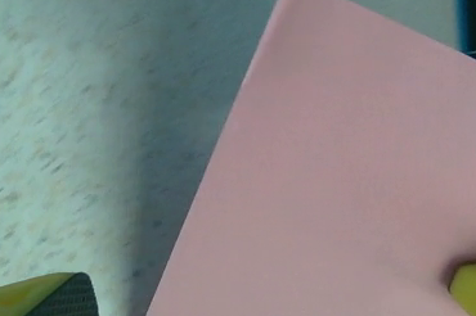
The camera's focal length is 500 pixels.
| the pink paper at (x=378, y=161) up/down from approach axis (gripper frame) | Down 1.3 inches |
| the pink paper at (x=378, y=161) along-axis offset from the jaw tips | 4.0 inches |
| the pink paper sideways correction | Right 1.2 inches |
